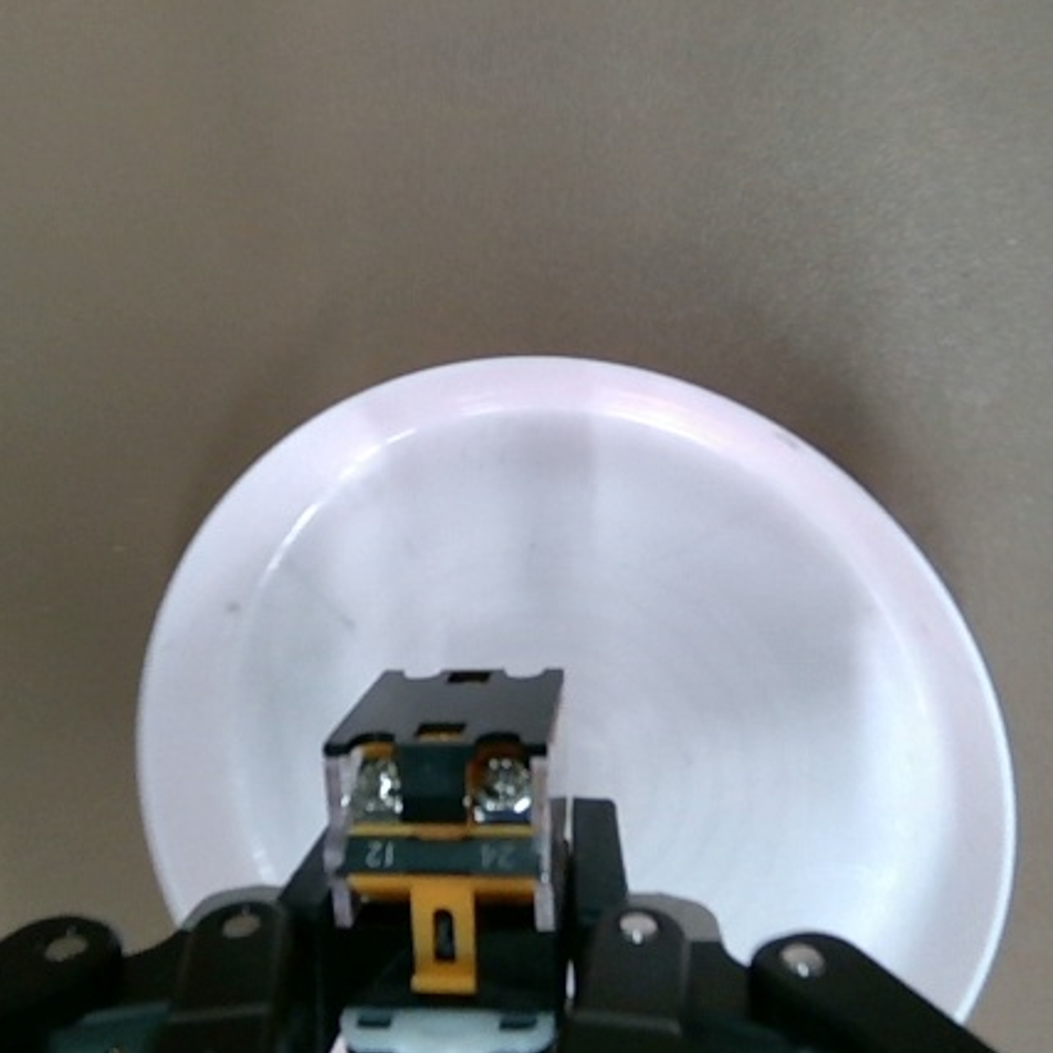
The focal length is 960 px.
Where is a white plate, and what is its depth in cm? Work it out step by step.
Pixel: (782, 713)
Edge pixels: (161, 611), (1000, 718)
Apparent size = sqrt((1000 - 161)^2 + (718 - 611)^2) = 846 px
True size: about 17.4 cm
Depth = focal length * true size / apparent size = 960 * 17.4 / 846 = 19.7 cm
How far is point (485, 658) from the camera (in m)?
0.206
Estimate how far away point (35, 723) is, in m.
0.244
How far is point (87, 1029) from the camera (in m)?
0.102
